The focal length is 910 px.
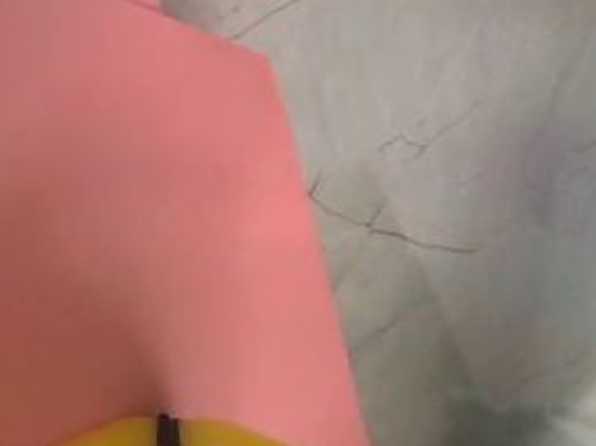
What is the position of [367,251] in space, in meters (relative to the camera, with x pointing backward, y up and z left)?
(-0.121, -0.003, -0.009)

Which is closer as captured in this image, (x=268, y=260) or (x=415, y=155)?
(x=268, y=260)

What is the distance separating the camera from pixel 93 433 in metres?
0.087

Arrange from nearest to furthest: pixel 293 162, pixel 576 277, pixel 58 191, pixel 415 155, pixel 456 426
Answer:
pixel 58 191 < pixel 293 162 < pixel 415 155 < pixel 456 426 < pixel 576 277

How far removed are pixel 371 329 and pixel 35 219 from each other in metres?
0.062

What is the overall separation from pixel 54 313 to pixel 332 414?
5.2 cm

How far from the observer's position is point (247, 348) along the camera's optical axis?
10.3 cm

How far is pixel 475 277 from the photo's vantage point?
14.8cm

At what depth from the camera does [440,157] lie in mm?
131

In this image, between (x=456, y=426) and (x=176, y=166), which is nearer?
(x=176, y=166)

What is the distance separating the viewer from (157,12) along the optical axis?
0.268 ft

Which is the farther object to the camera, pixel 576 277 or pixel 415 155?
pixel 576 277

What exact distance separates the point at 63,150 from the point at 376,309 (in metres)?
0.062

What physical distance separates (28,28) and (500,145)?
0.299ft

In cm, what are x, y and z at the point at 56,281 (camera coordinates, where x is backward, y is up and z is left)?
(-7.9, -0.5, 2.1)

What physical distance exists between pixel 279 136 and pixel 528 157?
67 millimetres

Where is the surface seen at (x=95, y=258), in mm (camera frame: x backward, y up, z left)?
(-82, -3, 18)

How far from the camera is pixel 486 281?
15.2 cm

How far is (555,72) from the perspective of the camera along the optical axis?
0.507 feet

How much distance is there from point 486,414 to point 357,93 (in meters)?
0.074

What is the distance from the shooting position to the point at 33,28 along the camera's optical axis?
0.071 meters

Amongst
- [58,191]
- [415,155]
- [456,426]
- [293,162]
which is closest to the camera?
[58,191]

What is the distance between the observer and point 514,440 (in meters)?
0.176
